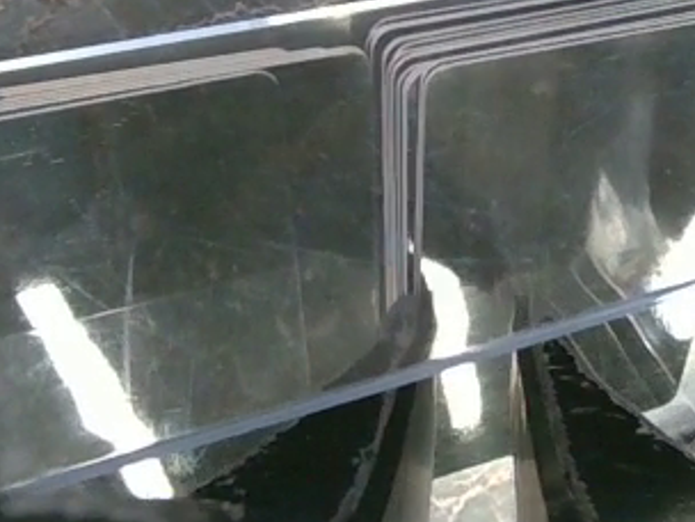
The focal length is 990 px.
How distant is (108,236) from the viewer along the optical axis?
0.448ft

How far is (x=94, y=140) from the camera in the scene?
0.433ft

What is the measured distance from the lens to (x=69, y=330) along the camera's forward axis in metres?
0.138

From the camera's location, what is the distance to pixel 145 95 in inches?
5.17

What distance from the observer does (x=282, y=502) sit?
0.080 metres

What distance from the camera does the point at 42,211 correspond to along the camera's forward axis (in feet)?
0.436

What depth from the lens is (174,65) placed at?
0.428 feet

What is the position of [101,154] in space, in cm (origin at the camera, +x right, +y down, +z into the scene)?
(-3.1, -1.4, 13.3)

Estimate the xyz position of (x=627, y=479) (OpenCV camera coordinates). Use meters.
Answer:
(0.024, 0.018, 0.082)

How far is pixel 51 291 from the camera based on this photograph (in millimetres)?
136

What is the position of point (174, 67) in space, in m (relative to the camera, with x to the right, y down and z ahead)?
(-0.022, -0.025, 0.130)

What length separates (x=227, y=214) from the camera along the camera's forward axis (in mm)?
140
